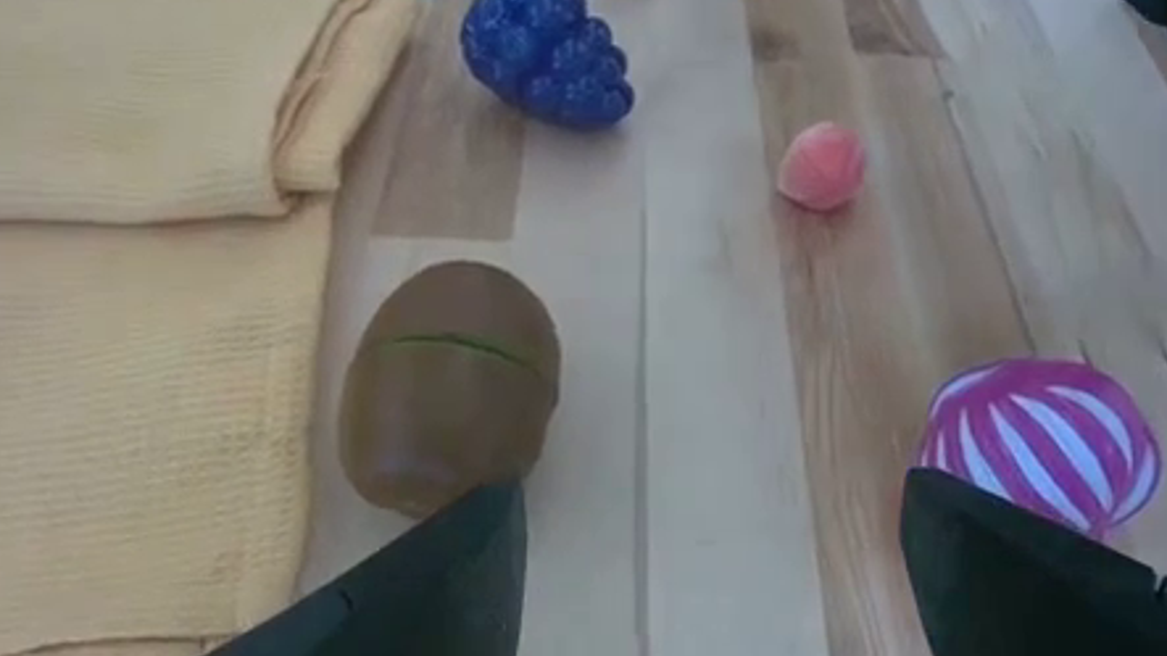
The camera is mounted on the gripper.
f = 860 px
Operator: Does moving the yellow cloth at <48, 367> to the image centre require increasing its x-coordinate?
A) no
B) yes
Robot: B) yes
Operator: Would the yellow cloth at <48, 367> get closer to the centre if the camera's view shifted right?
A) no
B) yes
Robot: A) no
